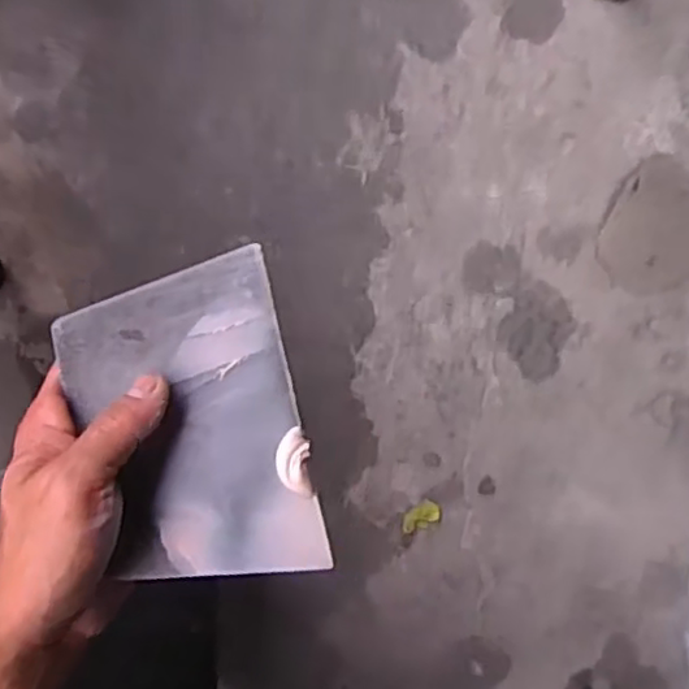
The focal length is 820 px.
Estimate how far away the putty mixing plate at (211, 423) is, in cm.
35.5
